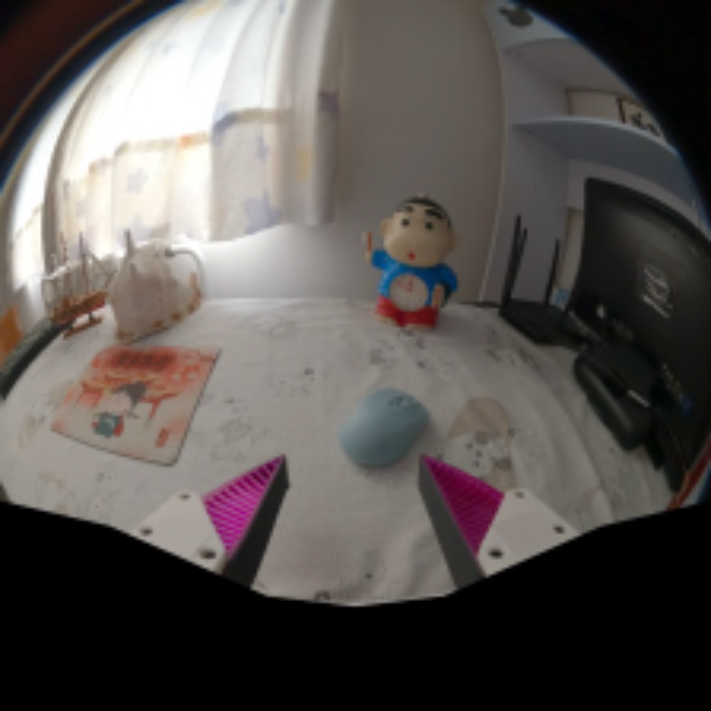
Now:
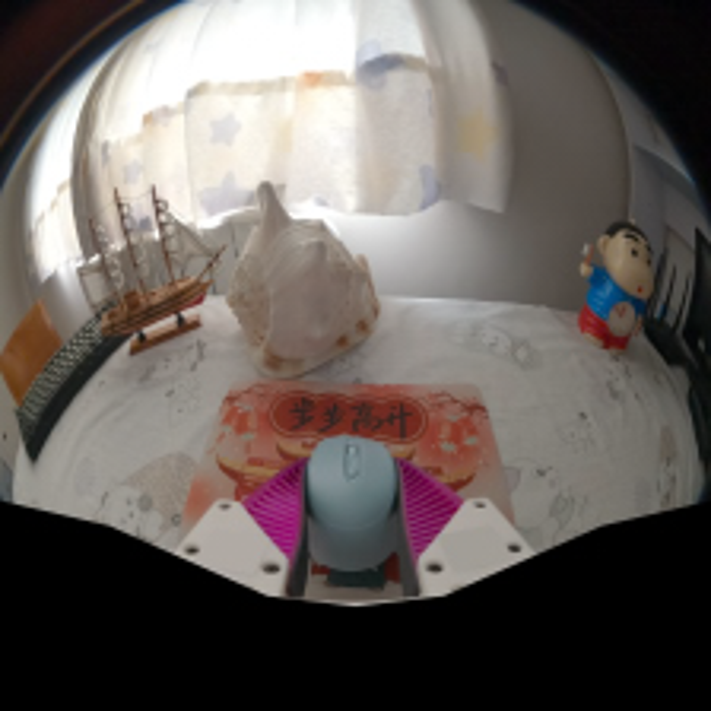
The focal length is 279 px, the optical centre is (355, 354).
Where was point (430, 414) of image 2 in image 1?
[179, 360]
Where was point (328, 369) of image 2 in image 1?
[145, 340]
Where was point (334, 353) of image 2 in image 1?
[151, 330]
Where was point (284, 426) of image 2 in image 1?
[111, 365]
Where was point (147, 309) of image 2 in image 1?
[73, 308]
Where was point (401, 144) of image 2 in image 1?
[228, 186]
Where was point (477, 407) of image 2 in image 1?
[209, 359]
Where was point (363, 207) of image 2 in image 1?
[212, 237]
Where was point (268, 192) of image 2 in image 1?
[126, 231]
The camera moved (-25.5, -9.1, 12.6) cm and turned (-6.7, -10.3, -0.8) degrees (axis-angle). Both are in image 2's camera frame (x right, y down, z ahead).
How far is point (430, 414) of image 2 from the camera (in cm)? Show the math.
In image 1: (179, 360)
Lens distortion: too large to triangulate
Depth ≈ 25.0 cm
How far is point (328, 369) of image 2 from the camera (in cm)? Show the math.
In image 1: (145, 340)
Lens distortion: too large to triangulate
Depth ≈ 29.4 cm
